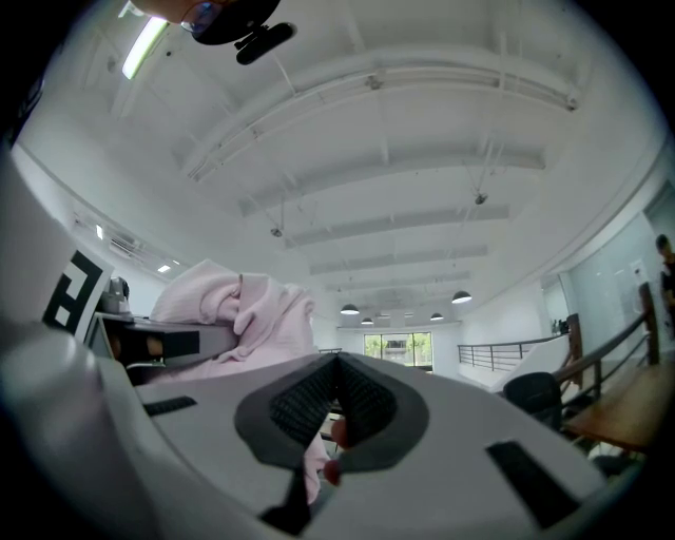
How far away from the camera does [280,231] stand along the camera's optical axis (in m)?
2.33

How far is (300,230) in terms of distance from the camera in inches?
141.25

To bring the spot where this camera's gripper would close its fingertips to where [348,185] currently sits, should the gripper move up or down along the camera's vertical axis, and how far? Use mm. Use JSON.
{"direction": "up", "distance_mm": 1369}

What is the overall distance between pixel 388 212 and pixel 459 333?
6.17 metres

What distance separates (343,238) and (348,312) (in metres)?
2.02

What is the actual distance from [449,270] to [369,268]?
270.5 centimetres

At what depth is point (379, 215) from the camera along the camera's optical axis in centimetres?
310.1

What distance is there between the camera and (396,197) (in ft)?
8.68

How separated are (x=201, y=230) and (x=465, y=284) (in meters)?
7.64

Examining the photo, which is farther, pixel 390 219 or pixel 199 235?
pixel 390 219

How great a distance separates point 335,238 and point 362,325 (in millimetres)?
4688

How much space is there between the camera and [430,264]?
14.376ft

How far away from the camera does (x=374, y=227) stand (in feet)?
10.96

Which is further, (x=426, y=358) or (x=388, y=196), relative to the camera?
(x=426, y=358)

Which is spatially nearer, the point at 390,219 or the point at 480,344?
the point at 390,219

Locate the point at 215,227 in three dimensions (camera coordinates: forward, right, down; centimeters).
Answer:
(232.5, -222.5, -76.5)

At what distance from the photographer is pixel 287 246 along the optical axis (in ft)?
12.66

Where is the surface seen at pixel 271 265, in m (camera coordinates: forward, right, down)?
(3.609, -1.668, -0.122)

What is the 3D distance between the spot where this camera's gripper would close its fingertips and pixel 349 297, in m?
6.53

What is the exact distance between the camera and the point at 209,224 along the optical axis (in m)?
2.21

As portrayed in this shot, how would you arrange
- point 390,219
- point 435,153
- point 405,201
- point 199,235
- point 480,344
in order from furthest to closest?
point 480,344 → point 390,219 → point 405,201 → point 199,235 → point 435,153

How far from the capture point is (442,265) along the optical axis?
435.6 centimetres

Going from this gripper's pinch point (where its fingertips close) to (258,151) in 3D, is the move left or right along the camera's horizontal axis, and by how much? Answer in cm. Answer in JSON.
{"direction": "left", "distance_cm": 112.6}

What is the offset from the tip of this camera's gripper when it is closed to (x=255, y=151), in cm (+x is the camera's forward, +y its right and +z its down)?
(161.2, -116.9, -169.5)

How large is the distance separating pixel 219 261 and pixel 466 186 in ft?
14.95

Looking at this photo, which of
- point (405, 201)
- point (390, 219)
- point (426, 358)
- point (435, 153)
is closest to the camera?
point (435, 153)

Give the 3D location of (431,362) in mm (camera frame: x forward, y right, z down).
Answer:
(5541, 3795, 3850)
